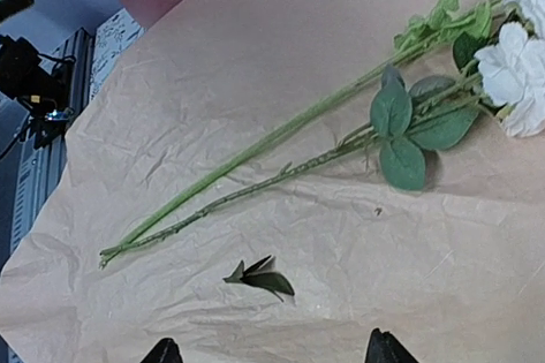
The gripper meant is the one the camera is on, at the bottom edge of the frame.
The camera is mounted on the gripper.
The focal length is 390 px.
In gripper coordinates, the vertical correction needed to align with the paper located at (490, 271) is 6.9 cm down.
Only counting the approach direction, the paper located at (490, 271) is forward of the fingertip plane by 9.8 cm.
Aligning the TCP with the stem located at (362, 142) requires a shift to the right.
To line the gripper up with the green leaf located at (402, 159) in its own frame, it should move 9.3 cm right and 3.0 cm down.
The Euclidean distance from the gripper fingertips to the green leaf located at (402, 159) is 20.4 cm.
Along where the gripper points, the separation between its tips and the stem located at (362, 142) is 20.3 cm.
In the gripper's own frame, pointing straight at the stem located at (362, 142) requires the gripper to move down.
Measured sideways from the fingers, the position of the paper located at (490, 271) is 13.6 cm right.
